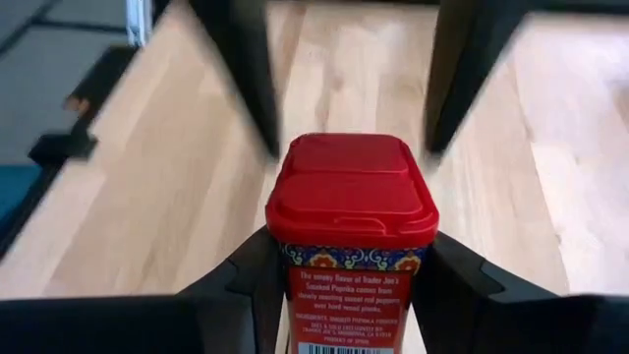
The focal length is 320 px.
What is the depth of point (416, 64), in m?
0.352
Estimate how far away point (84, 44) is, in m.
1.810
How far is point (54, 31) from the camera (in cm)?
188.7
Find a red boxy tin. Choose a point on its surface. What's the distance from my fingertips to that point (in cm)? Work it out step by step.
Where the fingertips would meet: at (347, 233), depth ≈ 10.9 cm
Red boxy tin: at (352, 215), depth ≈ 8.3 cm
Forward = object depth - fingertip depth = 8.3 - 10.9 = -2.6 cm
Right of the fingertips ≈ -0.1 cm
Down from the fingertips ≈ -0.9 cm
Total distance = √(forward² + right² + down²) = √((-2.6)² + (-0.1)² + (-0.9)²) = 2.8 cm
